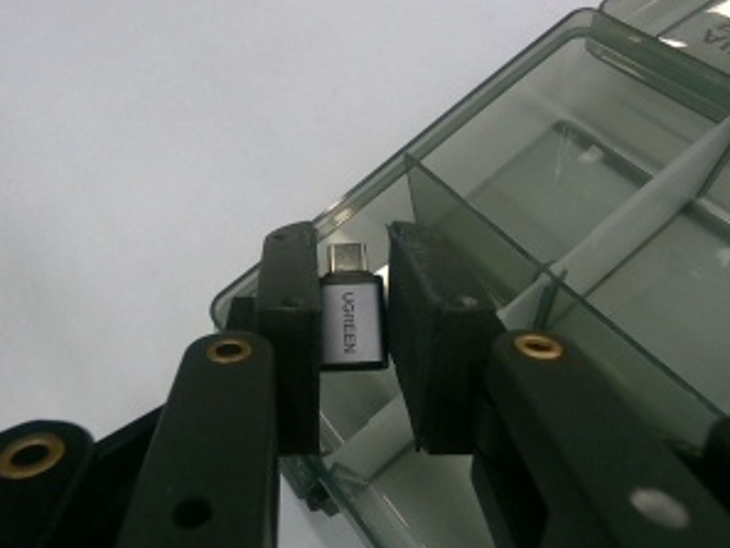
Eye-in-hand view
What is the depth value of the small silver adapter located at <355, 325>?

It's roughly 0.093 m from the lens.

What is the depth value of the spot at <667, 281>?

It's roughly 0.156 m from the lens.

What is the depth value of the spot at <244, 15>?

It's roughly 0.240 m from the lens.

What is the depth value of the spot at <106, 259>?

It's roughly 0.195 m from the lens.

